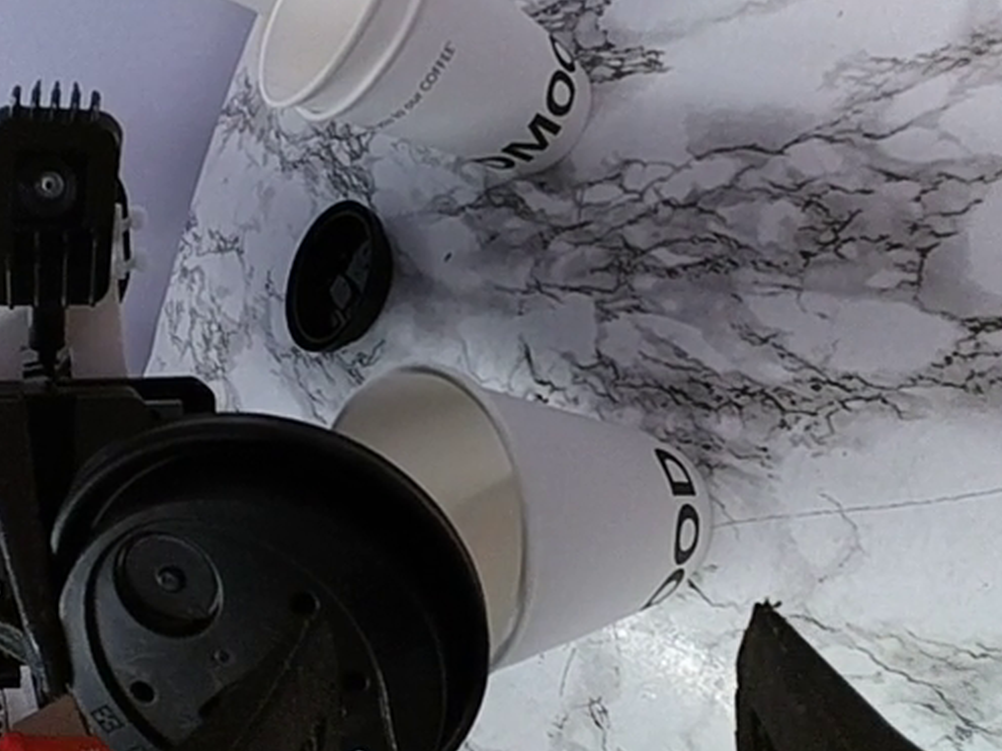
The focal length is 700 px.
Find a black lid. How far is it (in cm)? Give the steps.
Pixel: (341, 272)
Opposite edges: (319, 351), (361, 205)
Size in pixels = sqrt((361 - 319)^2 + (351 - 205)^2) = 152 px
Actual size ≈ 8.6 cm
Depth = focal length * actual size / size in pixels = 700 * 8.6 / 152 = 39.6 cm
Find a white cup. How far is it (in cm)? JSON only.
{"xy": [579, 515], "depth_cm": 15.9}
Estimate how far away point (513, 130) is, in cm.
28.2
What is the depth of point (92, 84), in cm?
60.8
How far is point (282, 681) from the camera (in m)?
0.074
